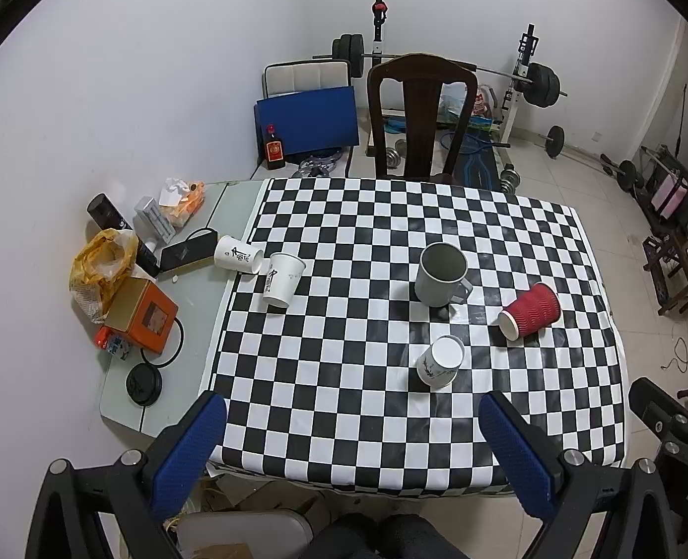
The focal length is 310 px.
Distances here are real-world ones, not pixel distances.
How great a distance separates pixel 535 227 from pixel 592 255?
19.3 cm

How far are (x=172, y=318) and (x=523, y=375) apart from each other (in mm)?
735

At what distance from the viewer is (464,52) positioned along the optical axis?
65.27 inches

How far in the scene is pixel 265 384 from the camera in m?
0.516

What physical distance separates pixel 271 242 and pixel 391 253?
271 millimetres

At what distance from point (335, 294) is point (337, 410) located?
0.226 metres

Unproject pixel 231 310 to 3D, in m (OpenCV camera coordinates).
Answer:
(-0.232, 0.060, 0.602)

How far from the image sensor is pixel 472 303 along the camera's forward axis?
1.900 ft

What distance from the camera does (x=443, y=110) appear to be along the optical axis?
6.126 ft

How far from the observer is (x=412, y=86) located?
976 mm

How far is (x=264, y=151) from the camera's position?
1318 millimetres

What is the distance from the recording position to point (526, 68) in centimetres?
143.1

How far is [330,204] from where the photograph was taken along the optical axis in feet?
2.436

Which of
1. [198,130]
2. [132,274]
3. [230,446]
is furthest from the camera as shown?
[198,130]

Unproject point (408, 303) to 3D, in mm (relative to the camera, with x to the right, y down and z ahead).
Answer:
(125, 46, 587)

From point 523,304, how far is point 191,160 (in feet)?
3.203

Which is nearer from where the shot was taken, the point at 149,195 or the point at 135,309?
the point at 135,309

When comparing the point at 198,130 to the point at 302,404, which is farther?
the point at 198,130

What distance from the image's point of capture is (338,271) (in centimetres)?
63.5

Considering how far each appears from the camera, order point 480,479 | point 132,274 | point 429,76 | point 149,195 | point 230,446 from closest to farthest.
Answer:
point 480,479
point 230,446
point 132,274
point 149,195
point 429,76

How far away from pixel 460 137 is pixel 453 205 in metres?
0.622

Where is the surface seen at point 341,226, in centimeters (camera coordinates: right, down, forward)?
(-0.5, -12.2, 70.1)

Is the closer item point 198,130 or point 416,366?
point 416,366
